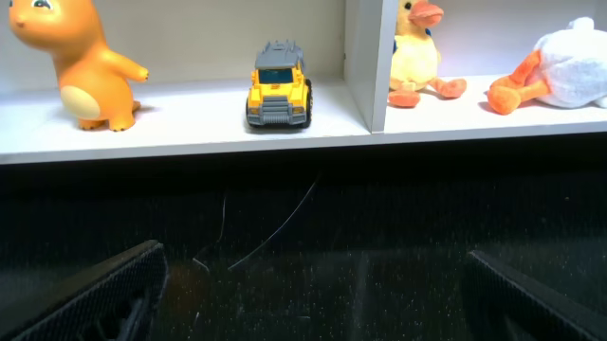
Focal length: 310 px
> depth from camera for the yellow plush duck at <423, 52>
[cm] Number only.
33.8
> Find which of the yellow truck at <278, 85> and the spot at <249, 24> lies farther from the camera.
spot at <249, 24>
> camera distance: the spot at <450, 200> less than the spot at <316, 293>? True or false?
False
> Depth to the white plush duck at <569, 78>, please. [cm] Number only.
29.1
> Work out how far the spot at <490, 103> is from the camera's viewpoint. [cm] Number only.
31.1
